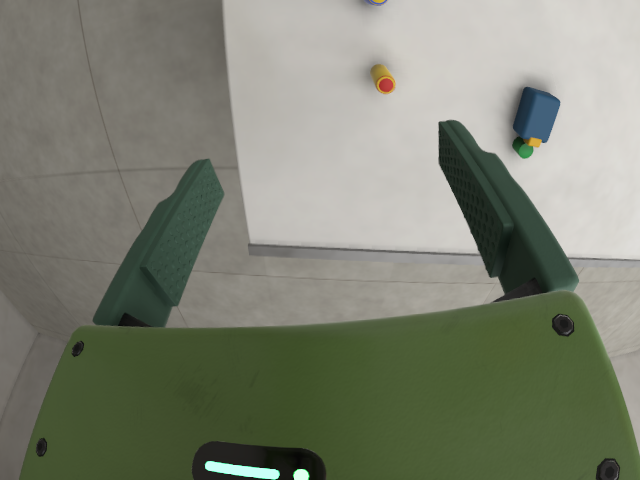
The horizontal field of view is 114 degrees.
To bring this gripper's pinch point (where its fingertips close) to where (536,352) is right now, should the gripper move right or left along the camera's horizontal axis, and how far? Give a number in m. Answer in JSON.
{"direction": "right", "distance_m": 0.030}

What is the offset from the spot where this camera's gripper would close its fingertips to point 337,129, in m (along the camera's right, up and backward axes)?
(0.028, 0.146, -0.370)

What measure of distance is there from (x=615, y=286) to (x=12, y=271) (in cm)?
607.5

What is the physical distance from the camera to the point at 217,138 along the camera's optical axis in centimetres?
141.4

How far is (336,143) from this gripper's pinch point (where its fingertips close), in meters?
0.409

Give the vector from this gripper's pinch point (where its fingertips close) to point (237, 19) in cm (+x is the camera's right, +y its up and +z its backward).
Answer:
(-12.3, 28.8, -24.6)

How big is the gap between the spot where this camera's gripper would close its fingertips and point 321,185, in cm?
45.2

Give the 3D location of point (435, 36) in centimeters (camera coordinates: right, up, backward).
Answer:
(17.2, 30.3, -39.1)

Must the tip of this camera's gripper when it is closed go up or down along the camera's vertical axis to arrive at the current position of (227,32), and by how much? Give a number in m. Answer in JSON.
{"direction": "up", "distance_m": 0.275}

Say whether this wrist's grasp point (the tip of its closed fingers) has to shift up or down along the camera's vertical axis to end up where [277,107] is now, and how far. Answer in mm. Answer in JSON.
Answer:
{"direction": "up", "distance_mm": 177}

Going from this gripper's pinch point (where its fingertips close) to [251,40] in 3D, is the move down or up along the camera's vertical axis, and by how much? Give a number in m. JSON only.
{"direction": "up", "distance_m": 0.262}

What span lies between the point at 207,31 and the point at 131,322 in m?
1.380

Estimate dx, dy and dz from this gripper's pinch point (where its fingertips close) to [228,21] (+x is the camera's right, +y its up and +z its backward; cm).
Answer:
(-13.7, 28.8, -24.7)

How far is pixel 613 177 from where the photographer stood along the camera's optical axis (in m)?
0.511

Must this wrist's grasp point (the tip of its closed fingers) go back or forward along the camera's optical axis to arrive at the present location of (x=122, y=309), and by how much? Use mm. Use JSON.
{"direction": "back", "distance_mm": 59}

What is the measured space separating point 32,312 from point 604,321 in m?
6.872

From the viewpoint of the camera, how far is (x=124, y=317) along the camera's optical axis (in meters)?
0.081

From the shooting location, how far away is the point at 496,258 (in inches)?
3.27

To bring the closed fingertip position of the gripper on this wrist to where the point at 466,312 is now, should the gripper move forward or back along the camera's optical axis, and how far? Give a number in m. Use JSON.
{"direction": "back", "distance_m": 0.095}

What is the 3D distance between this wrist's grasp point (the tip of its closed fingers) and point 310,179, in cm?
44.6
